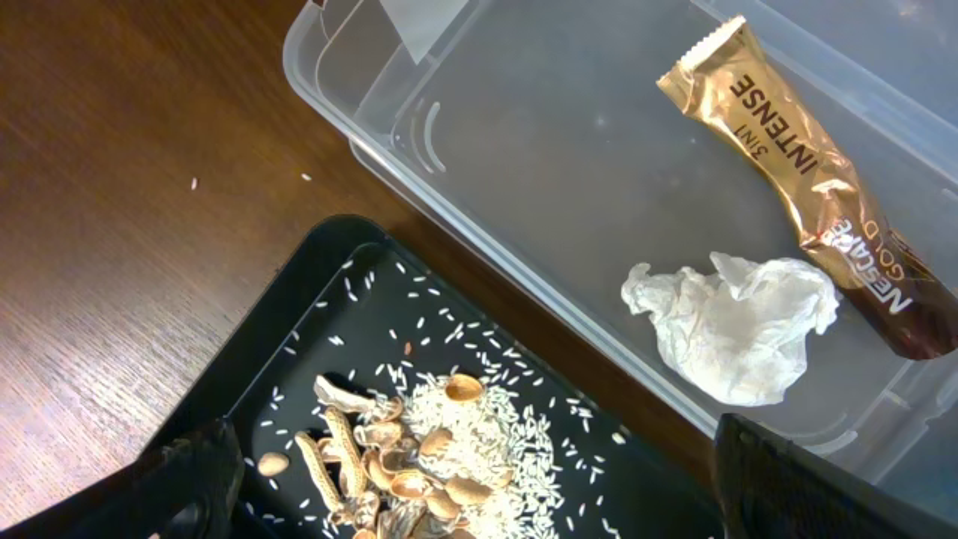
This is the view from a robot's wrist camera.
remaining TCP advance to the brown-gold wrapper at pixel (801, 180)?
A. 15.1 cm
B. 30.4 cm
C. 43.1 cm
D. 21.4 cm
A. 15.1 cm
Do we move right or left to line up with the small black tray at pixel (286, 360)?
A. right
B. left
B. left
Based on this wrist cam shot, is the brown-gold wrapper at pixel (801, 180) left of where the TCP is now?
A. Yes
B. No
B. No
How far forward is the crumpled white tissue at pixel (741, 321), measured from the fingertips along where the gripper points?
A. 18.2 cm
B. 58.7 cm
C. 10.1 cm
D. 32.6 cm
C. 10.1 cm
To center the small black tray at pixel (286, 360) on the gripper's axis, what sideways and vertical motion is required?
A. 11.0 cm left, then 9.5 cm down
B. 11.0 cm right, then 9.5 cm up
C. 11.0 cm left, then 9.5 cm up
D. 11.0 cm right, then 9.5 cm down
A. 11.0 cm left, then 9.5 cm down
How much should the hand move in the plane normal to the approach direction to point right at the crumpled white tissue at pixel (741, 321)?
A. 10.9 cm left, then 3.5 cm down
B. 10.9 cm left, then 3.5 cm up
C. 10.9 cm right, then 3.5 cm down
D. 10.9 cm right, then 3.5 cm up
C. 10.9 cm right, then 3.5 cm down
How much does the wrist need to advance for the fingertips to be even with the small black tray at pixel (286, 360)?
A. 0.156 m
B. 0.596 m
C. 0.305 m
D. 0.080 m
A. 0.156 m
